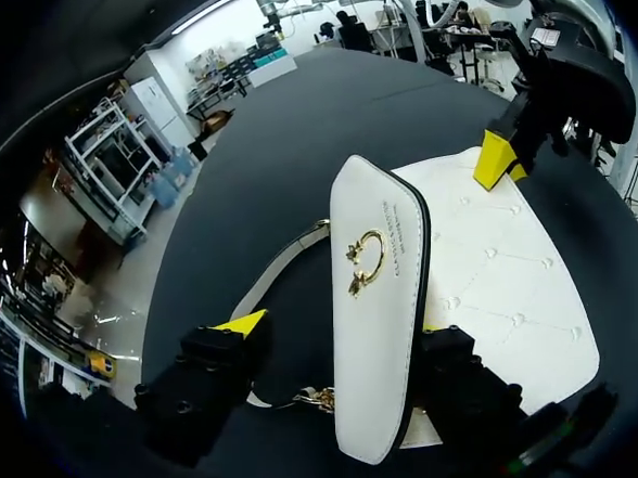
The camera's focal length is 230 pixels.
Measured from the camera, the spot at [228, 147] is 55.7 cm away.
Measured from the camera, the spot at [194, 97] is 390.1 cm away.
Measured from the camera, the pale strap at [278, 270] is 23.1 cm away.
Measured from the camera, the spot at [214, 61] is 353.5 cm away.
Measured from the camera, the spot at [499, 269] is 10.9 cm away.
Measured from the camera, the spot at [438, 242] is 14.3 cm away.
Seen from the camera, the spot at [393, 46] lies at a depth of 312.6 cm.
